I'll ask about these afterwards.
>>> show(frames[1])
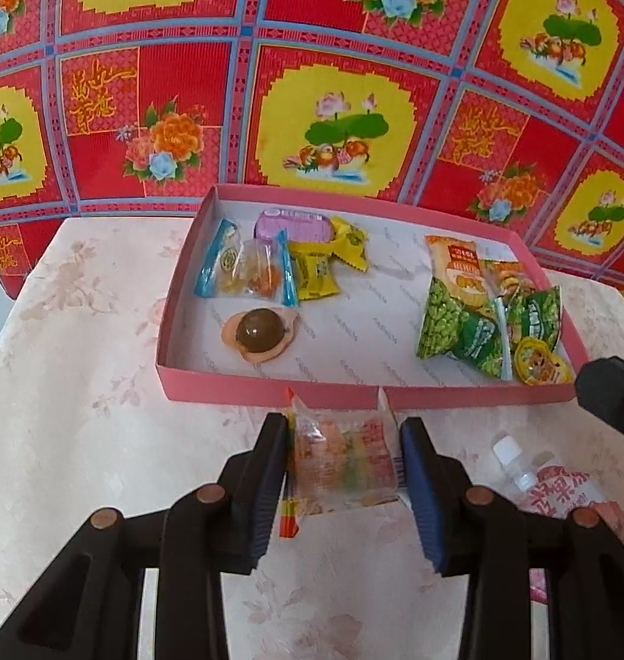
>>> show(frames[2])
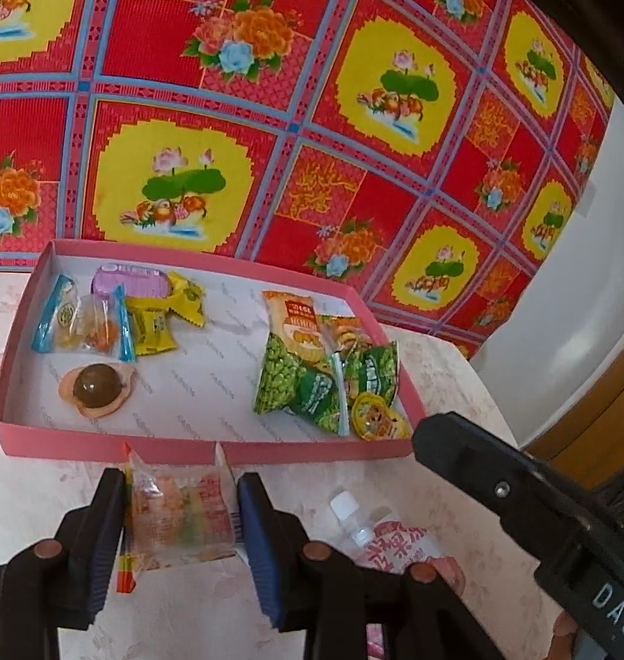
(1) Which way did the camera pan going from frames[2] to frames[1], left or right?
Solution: left
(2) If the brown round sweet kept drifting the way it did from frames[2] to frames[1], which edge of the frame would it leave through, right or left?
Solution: right
